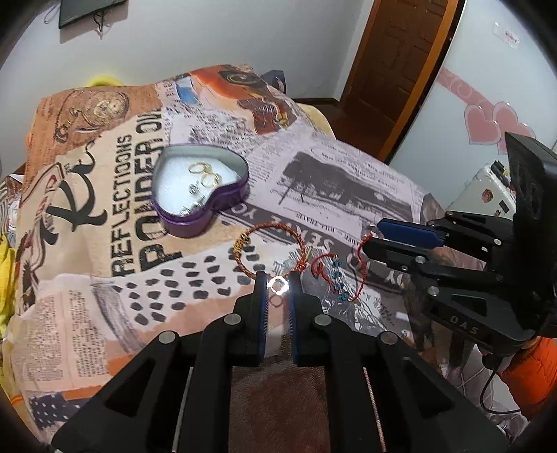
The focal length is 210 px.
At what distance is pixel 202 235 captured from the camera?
19.0cm

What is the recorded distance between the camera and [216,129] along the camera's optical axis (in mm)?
292

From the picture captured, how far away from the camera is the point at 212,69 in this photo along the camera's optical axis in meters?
0.55

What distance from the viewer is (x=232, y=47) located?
1020 millimetres

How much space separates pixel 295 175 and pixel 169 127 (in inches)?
7.91

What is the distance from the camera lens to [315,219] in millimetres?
210

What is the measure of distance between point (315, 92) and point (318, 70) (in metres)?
0.26

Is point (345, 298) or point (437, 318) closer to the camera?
point (437, 318)

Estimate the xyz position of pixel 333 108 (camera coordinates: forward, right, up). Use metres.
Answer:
(1.947, 0.566, 1.211)

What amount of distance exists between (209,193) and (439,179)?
1.16 metres

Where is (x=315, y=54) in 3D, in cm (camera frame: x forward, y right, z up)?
(138.0, 31.5, 144.7)

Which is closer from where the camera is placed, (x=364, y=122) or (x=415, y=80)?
(x=415, y=80)

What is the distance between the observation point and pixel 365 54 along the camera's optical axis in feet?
4.50

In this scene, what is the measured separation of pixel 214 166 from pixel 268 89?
0.49m

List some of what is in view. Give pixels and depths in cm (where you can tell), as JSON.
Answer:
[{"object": "wooden door", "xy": [393, 59], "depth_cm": 119.5}, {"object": "red-and-gold braided bracelet", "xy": [279, 226]}, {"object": "small shiny ring", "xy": [272, 283]}, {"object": "orange sleeve", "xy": [528, 376]}, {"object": "purple heart-shaped tin", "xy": [194, 225], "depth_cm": 17.6}, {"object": "white appliance", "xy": [487, 87]}]

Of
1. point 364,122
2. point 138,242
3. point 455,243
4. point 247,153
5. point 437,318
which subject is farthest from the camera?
point 364,122

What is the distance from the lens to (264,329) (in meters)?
0.08

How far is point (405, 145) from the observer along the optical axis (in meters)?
1.02
